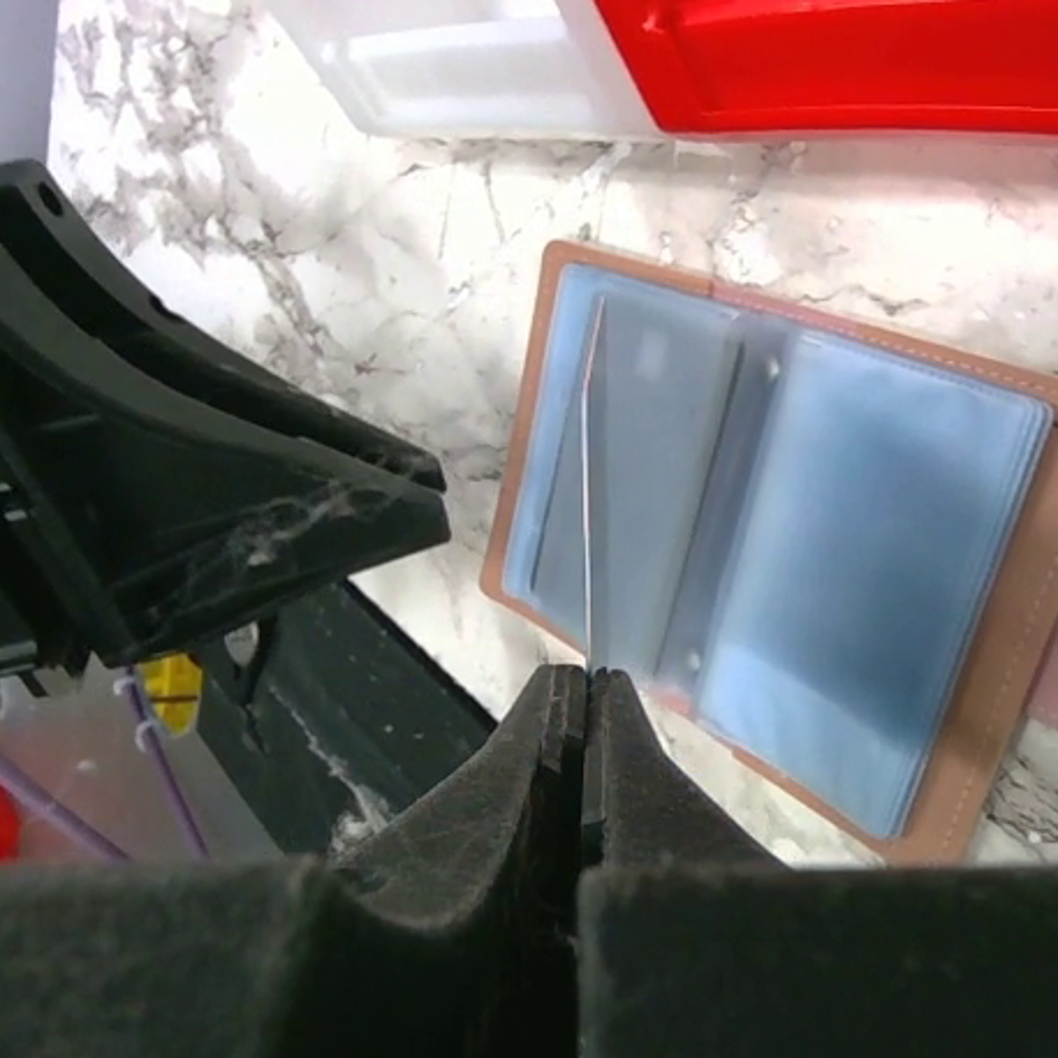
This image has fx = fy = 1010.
Question: need width of the card holder at pixel (774, 491)
Roughly is fine. Use a full sentence.
Answer: The physical width of the card holder at pixel (774, 491) comes out to 10 cm.

Question: camera to the card holder at pixel (774, 491) distance pls
Roughly is fine. Use a full sentence.
Answer: From where the picture was taken, the card holder at pixel (774, 491) is about 22 cm away.

